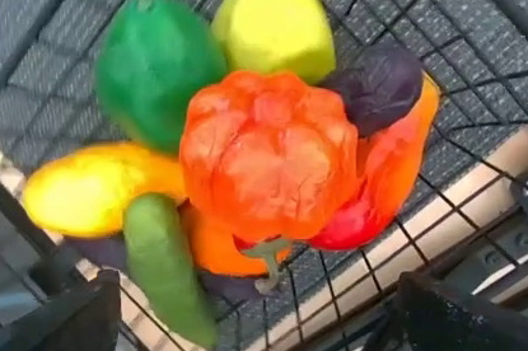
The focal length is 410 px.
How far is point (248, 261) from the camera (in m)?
0.228
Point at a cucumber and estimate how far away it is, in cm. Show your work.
Location: (167, 271)
Edges: (139, 285), (193, 267)
Size in pixels = sqrt((193 - 139)^2 + (285 - 267)^2) = 57 px
Actual size ≈ 3.3 cm
Distance from the camera = focal length * actual size / size in pixels = 410 * 3.3 / 57 = 23.7 cm
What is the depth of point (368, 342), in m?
0.261
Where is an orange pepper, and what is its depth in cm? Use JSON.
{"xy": [267, 136], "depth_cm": 16.1}
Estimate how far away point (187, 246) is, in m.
0.239
